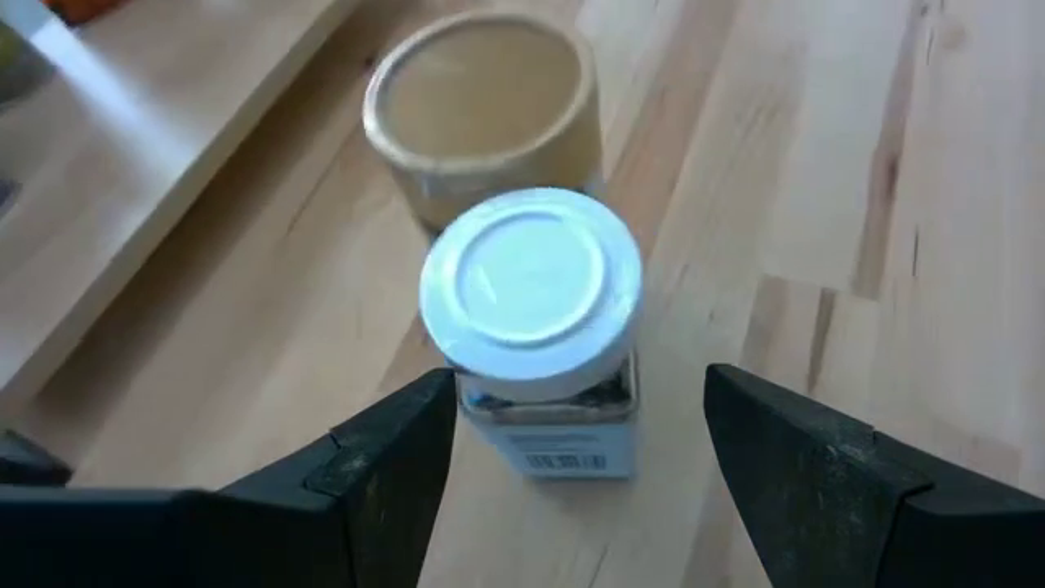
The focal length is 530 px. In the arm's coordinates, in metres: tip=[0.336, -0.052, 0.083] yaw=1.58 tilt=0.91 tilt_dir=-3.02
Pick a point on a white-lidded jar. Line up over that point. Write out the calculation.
White-lidded jar: pixel (531, 294)
Going straight down, the gripper lands at: (575, 391)
Gap right in the image ≈ -0.007 m
Gap up in the image ≈ 0.014 m
Image right, in the arm's axes = (cos(yaw), sin(yaw)) = (cos(1.58), sin(1.58)) = (-0.009, 1.000)
Image up, in the arm's axes = (-sin(yaw), cos(yaw)) = (-1.000, -0.009)
Move = gap right · image right + gap up · image up = -0.007 · (-0.009, 1.000) + 0.014 · (-1.000, -0.009) = (-0.014, -0.007) m
New position = tip + move = (0.336, -0.052) + (-0.014, -0.007) = (0.322, -0.059) m
Distance to move = √((-0.014)² + (-0.007)²) = 0.016 m
Lined up before moving (within 0.02 m)? 0.016 < 0.02, so yes
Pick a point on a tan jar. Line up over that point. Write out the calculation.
Tan jar: pixel (475, 106)
Going straight down, the gripper lands at: (575, 391)
Gap right in the image ≈ -0.022 m
Gap up in the image ≈ 0.076 m
Image right, in the arm's axes = (cos(yaw), sin(yaw)) = (cos(1.58), sin(1.58)) = (-0.009, 1.000)
Image up, in the arm's axes = (-sin(yaw), cos(yaw)) = (-1.000, -0.009)
Move = gap right · image right + gap up · image up = -0.022 · (-0.009, 1.000) + 0.076 · (-1.000, -0.009) = (-0.076, -0.023) m
New position = tip + move = (0.336, -0.052) + (-0.076, -0.023) = (0.260, -0.075) m
Distance to move = √((-0.076)² + (-0.023)²) = 0.079 m
Lined up before moving (within 0.02 m)? 0.079 ≥ 0.02, so no
